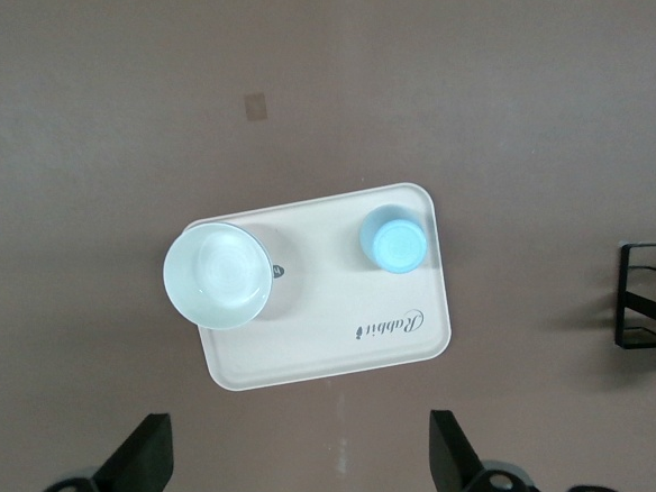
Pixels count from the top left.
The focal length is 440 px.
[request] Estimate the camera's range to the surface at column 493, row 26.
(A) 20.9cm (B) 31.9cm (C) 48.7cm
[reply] C
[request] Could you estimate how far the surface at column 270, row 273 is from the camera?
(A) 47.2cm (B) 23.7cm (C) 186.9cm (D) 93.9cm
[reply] A
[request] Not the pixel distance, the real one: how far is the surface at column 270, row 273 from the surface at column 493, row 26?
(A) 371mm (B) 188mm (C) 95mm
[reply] A
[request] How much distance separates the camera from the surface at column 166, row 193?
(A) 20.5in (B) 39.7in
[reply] A
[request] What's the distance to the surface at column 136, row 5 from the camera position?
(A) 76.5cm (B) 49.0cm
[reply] B
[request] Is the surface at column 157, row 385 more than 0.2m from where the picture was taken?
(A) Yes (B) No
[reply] A
